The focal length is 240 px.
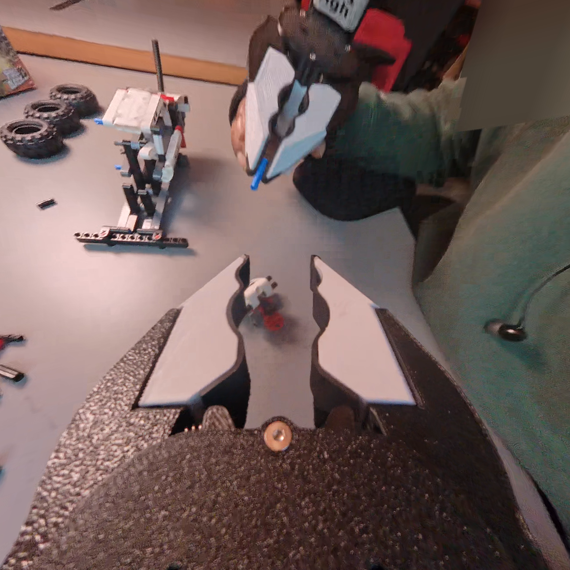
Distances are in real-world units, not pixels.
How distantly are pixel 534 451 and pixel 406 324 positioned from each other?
11.7 cm

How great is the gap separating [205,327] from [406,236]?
0.996 ft

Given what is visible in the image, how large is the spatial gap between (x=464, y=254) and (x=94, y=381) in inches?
12.32

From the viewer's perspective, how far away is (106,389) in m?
0.07

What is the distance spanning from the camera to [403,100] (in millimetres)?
322

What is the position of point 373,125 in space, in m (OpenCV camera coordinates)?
(0.115, -0.207, 0.312)

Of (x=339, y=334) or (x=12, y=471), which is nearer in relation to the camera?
(x=339, y=334)

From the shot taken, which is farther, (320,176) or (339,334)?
(320,176)

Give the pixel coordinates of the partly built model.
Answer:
(145, 160)

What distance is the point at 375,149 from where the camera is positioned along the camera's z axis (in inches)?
13.10

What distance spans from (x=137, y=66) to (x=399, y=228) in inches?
22.75

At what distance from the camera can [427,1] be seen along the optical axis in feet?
2.54

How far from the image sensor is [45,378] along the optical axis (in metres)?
0.17

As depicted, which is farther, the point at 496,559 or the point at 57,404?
the point at 57,404

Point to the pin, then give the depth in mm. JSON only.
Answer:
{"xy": [255, 183], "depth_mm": 158}

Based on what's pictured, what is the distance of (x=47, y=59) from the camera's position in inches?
17.49

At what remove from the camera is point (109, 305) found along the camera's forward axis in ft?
0.68

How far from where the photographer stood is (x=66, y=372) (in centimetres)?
17.5

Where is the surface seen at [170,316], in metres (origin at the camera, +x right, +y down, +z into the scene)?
(-0.043, 0.012, 0.090)
